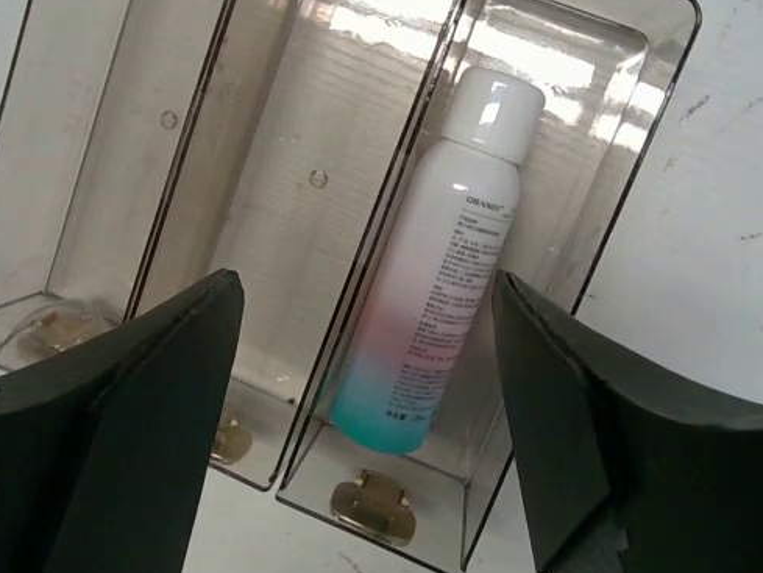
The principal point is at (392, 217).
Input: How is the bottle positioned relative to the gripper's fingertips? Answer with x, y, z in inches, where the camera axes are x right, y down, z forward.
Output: [1.2, -0.7, 3.3]
